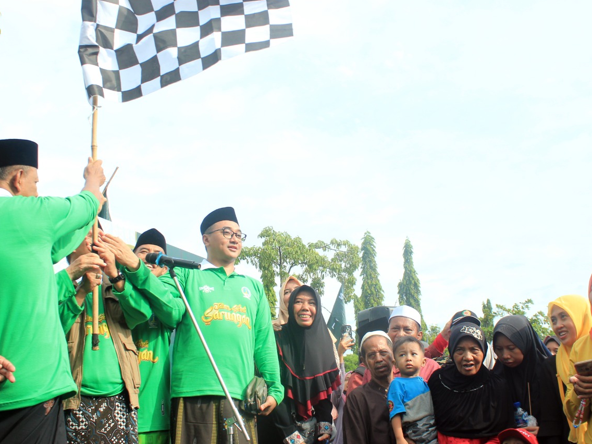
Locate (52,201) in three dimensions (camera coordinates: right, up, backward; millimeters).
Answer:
(-1128, 94, -2675)

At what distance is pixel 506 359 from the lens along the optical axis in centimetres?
398

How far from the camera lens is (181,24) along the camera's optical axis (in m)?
4.42

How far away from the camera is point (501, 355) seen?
3.99 meters

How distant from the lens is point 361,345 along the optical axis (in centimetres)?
487

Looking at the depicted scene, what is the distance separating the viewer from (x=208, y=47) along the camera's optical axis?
14.6ft

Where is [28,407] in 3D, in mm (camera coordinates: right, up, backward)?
(-1128, -784, -2461)

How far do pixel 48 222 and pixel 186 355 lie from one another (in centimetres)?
154

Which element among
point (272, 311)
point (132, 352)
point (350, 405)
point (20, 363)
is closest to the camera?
point (20, 363)

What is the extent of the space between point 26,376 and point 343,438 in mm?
2668

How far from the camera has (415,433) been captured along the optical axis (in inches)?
156

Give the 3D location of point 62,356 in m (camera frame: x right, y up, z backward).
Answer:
(-1.08, -0.62, -2.68)

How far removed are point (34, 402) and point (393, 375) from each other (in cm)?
302

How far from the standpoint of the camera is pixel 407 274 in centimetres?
5876

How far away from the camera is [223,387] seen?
3.36 metres

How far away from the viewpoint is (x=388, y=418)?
423 centimetres

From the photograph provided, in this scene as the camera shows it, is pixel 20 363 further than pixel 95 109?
No

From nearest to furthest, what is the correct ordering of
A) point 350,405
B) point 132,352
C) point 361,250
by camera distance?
point 132,352 → point 350,405 → point 361,250

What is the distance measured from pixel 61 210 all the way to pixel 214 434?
1.78 meters

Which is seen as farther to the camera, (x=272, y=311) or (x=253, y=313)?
(x=272, y=311)

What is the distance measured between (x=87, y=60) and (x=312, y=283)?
27641mm

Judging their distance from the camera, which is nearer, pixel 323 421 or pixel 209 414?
pixel 209 414

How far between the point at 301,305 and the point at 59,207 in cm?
265
